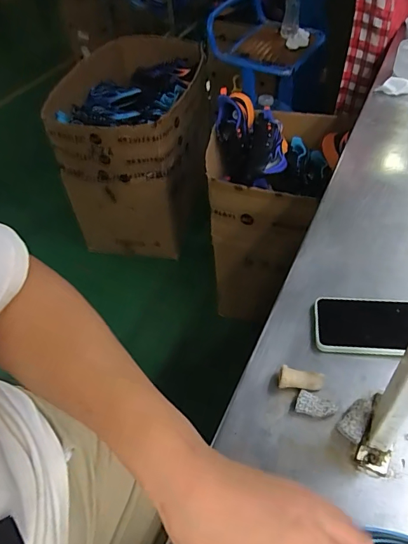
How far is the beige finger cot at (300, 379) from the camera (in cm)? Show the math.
Opposite edges: (278, 375), (323, 384)
Real span ≈ 5.0 cm
Span in pixels = √((323 - 278)² + (384 - 375)²) = 46 px
Focal length ≈ 420 px
Distance from the camera = focal length · real span / span in pixels = 420 · 5.0 / 46 = 45.7 cm
